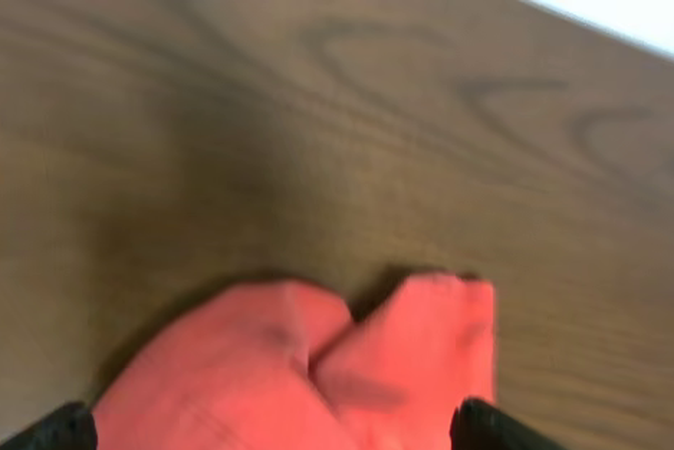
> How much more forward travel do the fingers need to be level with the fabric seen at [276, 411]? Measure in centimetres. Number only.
8.4
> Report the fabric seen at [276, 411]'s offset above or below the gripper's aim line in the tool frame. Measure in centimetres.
down: 7.8
